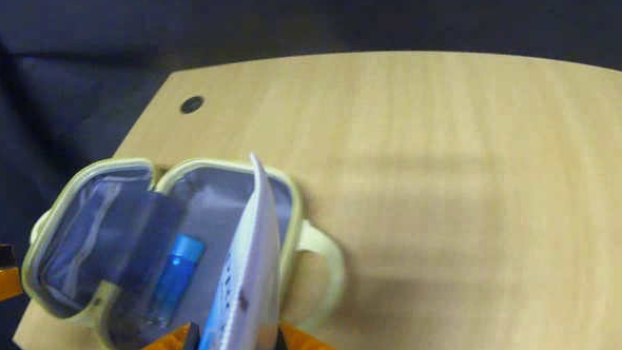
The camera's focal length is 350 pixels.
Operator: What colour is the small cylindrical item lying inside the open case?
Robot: It is bright blue.
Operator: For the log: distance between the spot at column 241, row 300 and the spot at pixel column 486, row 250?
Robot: 334mm
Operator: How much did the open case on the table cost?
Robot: Can't tell from the photo.
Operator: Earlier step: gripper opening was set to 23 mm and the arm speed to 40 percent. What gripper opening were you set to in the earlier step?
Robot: The gripper opening was set to 23 mm.
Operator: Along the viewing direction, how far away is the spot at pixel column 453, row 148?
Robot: 438mm
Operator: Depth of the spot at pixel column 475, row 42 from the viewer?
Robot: 488mm
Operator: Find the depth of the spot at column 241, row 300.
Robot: 104mm
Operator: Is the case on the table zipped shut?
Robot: No, it's open.
